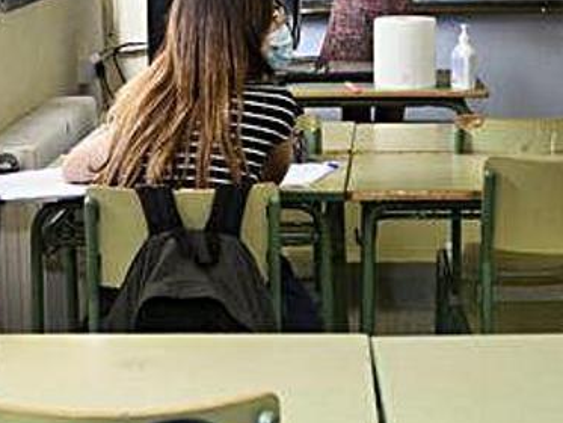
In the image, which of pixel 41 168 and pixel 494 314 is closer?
pixel 494 314

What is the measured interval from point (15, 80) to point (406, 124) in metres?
1.24

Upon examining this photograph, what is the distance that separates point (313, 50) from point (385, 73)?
59.5 inches

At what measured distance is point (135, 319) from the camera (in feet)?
9.36

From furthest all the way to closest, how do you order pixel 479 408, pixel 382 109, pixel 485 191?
pixel 382 109 > pixel 485 191 > pixel 479 408

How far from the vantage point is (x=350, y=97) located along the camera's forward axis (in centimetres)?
486

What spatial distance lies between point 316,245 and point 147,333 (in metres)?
1.01

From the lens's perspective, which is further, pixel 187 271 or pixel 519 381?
pixel 187 271

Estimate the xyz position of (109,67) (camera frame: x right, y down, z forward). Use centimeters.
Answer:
(-71, -60, 612)

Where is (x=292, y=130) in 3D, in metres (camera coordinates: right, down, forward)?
(0.02, -0.19, 3.40)

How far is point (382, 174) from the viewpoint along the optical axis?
3784 millimetres

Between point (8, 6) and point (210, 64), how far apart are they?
1.62 meters

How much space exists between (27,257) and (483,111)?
307 cm

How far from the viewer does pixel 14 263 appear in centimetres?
401

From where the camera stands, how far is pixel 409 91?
16.2ft

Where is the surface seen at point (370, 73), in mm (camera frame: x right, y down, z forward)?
(314, -487, 5202)

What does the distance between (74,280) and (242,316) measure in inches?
38.4

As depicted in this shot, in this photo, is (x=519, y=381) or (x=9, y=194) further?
(x=9, y=194)

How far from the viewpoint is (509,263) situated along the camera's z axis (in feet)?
12.9

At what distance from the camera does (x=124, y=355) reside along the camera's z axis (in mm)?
2414

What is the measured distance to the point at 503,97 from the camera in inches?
259

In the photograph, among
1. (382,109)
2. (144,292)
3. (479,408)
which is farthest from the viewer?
(382,109)

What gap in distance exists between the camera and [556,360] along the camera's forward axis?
2344 millimetres
